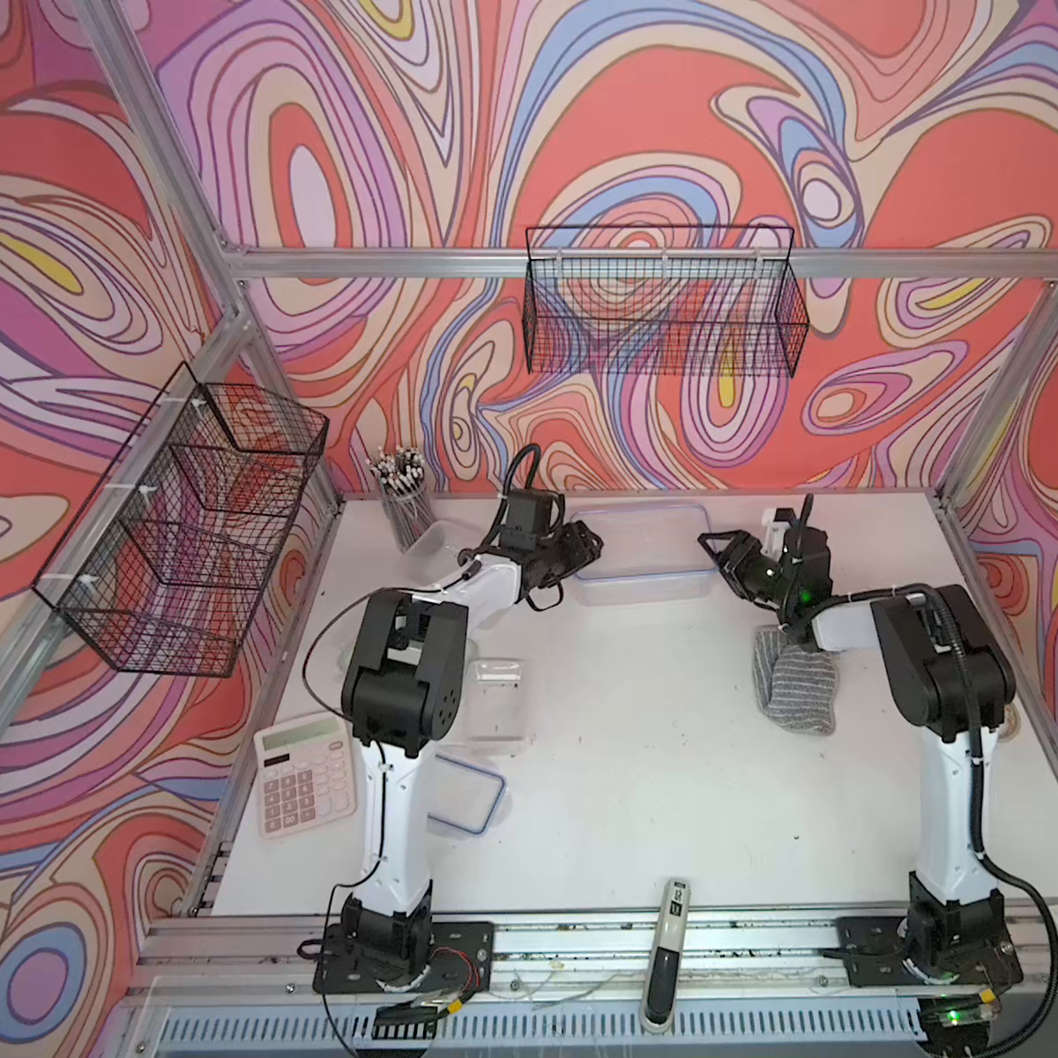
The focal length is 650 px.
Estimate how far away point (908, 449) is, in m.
1.200
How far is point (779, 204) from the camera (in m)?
0.879
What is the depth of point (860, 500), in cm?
124.9
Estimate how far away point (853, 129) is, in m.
0.814
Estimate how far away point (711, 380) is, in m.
1.092
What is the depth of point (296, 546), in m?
1.151
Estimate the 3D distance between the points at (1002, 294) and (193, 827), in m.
1.369
